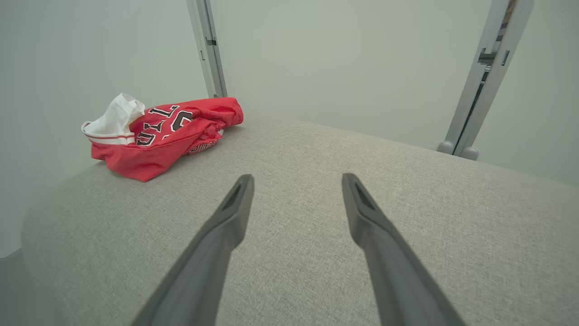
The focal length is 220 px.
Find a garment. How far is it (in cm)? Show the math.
Position in the image: (139, 137)
Opposite edges: (95, 158), (204, 99)
Span in pixels = √((204 - 95)² + (158 - 99)²) = 124 px
Real span ≈ 22.5 cm
Depth = focal length × real span / span in pixels = 220 × 22.5 / 124 = 39.9 cm
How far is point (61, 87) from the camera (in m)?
0.585
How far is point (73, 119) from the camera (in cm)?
62.4
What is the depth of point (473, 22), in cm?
52.0
